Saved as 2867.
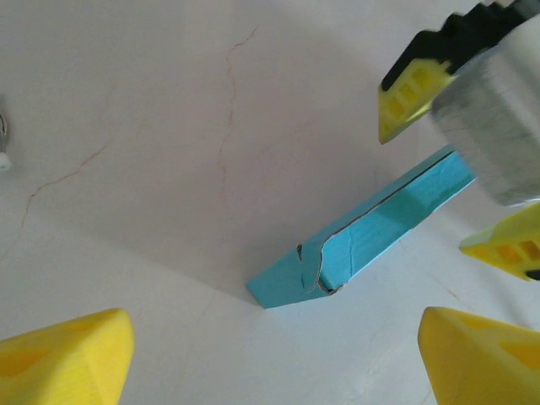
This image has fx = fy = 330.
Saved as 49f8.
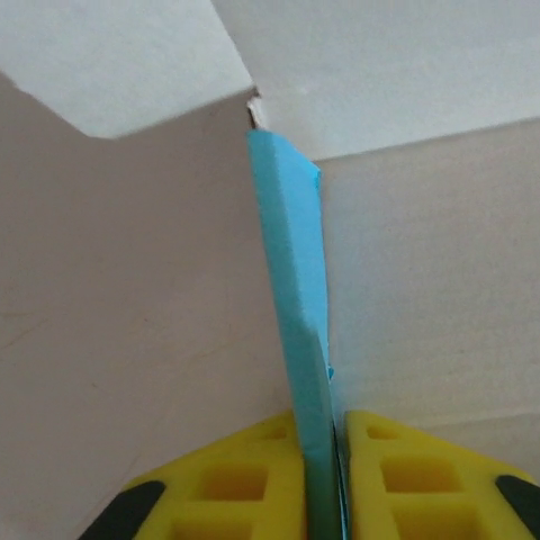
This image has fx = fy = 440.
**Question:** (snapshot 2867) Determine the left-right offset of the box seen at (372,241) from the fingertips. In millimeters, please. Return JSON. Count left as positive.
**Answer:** {"left_mm": -51}

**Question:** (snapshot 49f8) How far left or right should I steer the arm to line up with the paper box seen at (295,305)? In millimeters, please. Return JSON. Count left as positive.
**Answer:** {"left_mm": 6}

